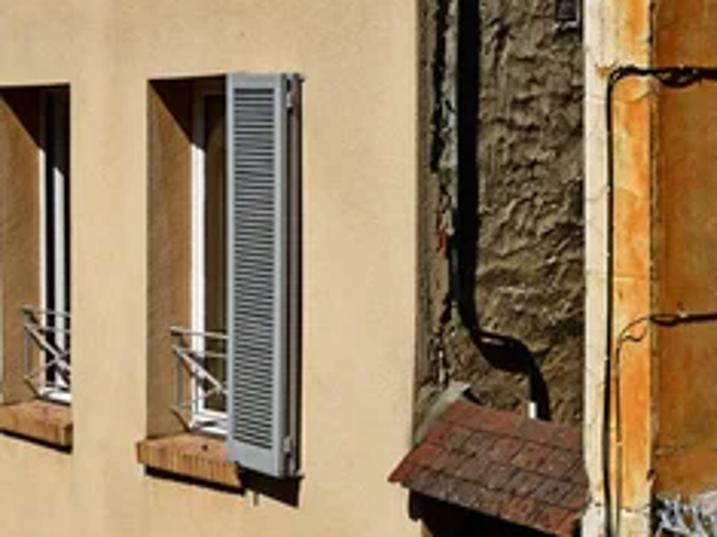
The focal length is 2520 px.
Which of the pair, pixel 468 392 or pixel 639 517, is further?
pixel 468 392

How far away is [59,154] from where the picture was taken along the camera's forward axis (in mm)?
13818

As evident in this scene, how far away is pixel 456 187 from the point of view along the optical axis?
9.74 meters

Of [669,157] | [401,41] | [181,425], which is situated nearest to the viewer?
[669,157]

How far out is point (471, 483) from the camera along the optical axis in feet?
30.0

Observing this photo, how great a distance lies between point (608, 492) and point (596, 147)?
1.09 metres

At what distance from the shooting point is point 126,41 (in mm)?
12256

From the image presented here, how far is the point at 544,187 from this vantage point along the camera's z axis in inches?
393

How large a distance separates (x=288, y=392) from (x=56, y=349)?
341 cm

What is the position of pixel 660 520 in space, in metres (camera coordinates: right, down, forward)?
(0.92, 0.77, 7.74)

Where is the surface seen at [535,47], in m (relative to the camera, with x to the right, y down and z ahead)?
(0.69, -0.86, 9.91)

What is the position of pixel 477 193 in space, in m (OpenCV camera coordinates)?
(0.46, -0.29, 9.81)

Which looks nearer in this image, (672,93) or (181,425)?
(672,93)

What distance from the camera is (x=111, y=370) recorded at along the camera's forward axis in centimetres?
1247

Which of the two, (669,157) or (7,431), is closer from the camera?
(669,157)

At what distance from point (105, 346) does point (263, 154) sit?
2175 millimetres

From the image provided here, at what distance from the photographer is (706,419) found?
783cm

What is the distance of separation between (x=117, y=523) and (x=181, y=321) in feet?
3.79

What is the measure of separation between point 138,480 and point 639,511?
485 cm

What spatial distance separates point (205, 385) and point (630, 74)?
470 cm

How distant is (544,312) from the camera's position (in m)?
9.99

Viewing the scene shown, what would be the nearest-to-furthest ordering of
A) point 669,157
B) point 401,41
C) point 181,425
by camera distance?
point 669,157, point 401,41, point 181,425

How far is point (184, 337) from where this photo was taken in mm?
12042
